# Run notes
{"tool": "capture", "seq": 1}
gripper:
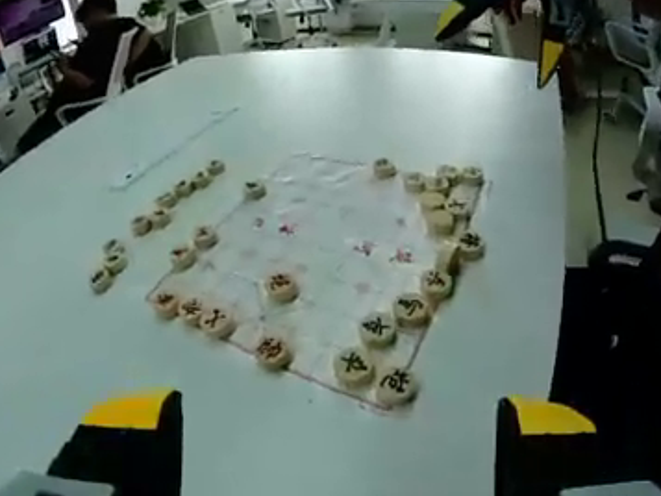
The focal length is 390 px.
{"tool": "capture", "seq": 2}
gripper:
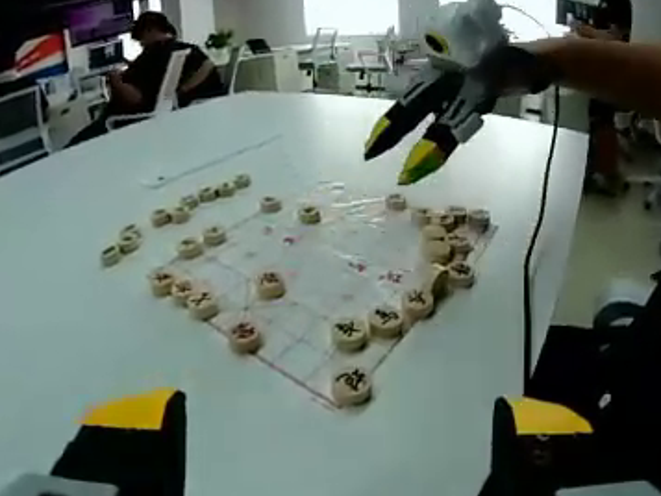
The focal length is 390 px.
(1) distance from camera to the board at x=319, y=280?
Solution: It's about 356 mm away.
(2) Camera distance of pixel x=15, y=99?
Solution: The camera is 1775 mm from pixel x=15, y=99.
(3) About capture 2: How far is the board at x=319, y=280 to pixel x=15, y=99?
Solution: I get 2662 mm.
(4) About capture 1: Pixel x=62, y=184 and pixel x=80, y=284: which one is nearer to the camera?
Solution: Pixel x=80, y=284 is nearer the lens.
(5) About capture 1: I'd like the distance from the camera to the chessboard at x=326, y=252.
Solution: Somewhere near 366 mm.
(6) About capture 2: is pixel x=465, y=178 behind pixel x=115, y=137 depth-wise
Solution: No.
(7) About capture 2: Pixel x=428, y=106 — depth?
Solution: 400 mm or so.
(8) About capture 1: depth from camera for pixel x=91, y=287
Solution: Maybe 364 mm.
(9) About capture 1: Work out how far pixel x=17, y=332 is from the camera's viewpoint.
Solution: I'd say 324 mm.
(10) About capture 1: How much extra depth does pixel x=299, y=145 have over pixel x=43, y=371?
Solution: 261 mm.
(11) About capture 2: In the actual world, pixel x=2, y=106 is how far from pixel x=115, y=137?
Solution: 1813 mm or so.
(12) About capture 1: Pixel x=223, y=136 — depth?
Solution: About 615 mm from the camera.
